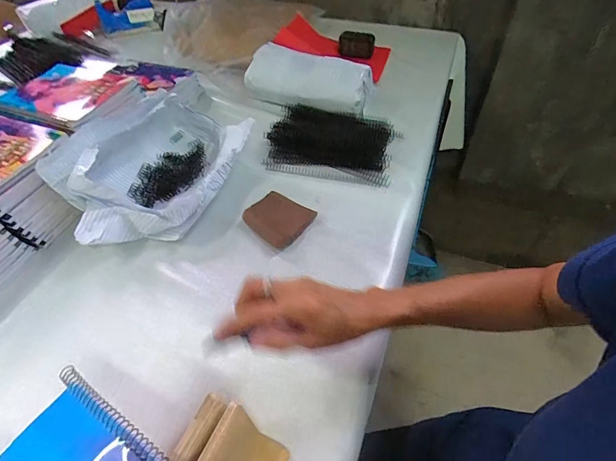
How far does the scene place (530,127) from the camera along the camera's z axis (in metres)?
1.174

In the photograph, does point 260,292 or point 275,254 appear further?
point 275,254

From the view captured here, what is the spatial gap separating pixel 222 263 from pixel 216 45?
63.1 cm

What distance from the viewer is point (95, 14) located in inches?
41.96

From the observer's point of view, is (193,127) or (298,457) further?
(193,127)

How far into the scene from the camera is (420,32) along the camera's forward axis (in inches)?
39.99

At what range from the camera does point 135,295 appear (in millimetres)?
485

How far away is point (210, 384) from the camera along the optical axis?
396 mm

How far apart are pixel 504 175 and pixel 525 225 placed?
0.815 ft

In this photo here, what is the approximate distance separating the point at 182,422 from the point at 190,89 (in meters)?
0.675

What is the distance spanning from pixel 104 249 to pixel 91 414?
1.043ft

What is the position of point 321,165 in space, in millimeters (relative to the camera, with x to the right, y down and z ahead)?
(24, -117, 645)

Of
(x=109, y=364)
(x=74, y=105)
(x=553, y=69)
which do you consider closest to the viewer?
(x=109, y=364)

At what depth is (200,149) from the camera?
68.6 centimetres

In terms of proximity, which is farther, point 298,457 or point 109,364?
point 109,364

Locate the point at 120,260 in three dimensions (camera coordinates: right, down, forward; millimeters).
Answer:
(-278, 45, 526)

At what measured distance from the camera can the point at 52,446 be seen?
10.44 inches

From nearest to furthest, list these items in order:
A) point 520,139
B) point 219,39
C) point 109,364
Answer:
point 109,364 → point 219,39 → point 520,139

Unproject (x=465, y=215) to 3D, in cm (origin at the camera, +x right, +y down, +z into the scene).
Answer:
(64.4, -6.1, 145.3)

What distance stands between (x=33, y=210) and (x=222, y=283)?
0.305 meters

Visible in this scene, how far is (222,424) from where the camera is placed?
26.8 centimetres

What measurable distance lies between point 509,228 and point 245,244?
131.1 cm

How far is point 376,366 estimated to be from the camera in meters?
0.405
